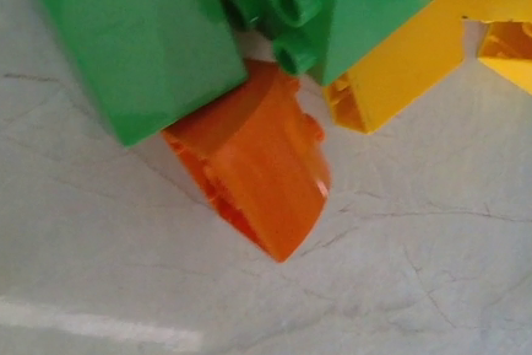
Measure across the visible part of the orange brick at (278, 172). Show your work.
Physical size ≈ 3.4 cm
Endpoints: (219, 100), (318, 219)
Size in the image = √((318 − 219)² + (219 − 100)²) = 155 px
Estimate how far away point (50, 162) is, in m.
0.11
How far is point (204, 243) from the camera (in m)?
0.13
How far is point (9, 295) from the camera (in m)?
0.11
